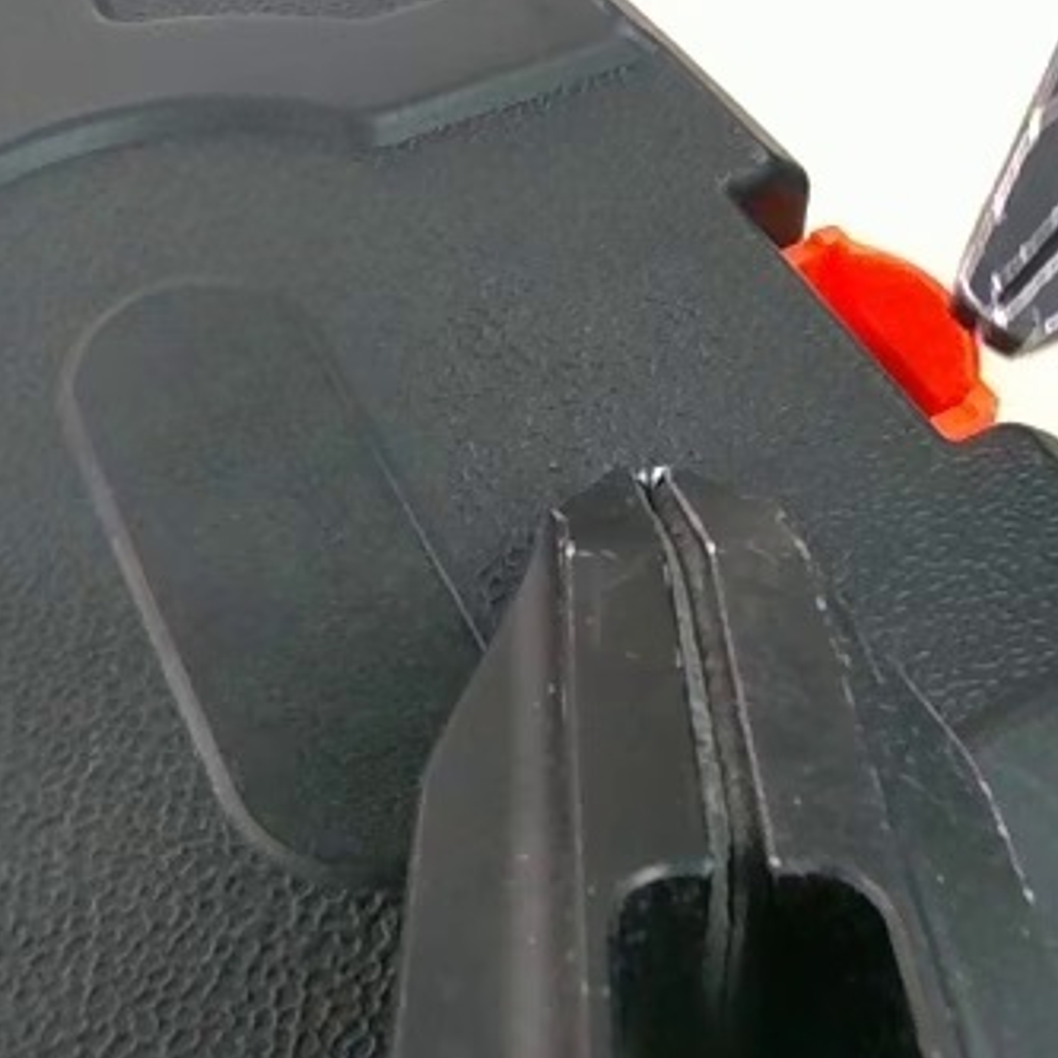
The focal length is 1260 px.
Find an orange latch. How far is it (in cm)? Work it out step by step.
Location: (894, 316)
Edge pixels: (825, 227), (992, 418)
Size in the image = √((992 − 825)² + (418 − 227)²) = 254 px
True size ≈ 2.6 cm
Depth = focal length × true size ÷ size in the image = 1260 × 2.6 ÷ 254 = 12.9 cm
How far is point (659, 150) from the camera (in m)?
0.13
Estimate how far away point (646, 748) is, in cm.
6.2
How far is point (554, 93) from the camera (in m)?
0.13
